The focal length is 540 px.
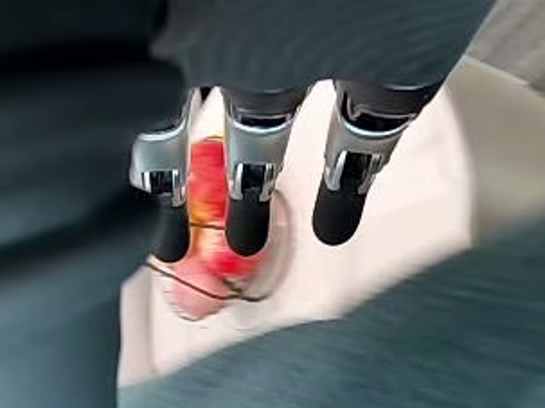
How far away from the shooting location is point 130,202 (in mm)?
64

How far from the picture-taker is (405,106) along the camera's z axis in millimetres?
133

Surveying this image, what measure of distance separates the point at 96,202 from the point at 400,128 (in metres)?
0.103

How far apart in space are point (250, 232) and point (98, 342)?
13.0 centimetres

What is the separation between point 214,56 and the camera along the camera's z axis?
0.287 feet

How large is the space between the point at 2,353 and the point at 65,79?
2.9 cm

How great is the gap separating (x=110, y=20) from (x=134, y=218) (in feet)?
0.069

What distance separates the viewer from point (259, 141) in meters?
0.173

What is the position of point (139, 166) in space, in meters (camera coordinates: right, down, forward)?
(-0.037, -0.010, 0.152)

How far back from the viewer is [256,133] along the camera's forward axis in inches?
6.69

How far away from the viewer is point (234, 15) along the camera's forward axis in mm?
82

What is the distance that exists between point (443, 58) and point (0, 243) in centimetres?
8.0

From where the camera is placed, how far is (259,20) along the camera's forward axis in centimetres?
8.5

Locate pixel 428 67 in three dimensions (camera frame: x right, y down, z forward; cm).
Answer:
(2.6, -2.3, 10.2)

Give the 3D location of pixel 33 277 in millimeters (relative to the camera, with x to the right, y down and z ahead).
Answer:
(-24, 7, 53)

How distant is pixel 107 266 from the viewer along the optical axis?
6.0 cm

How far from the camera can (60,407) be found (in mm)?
61
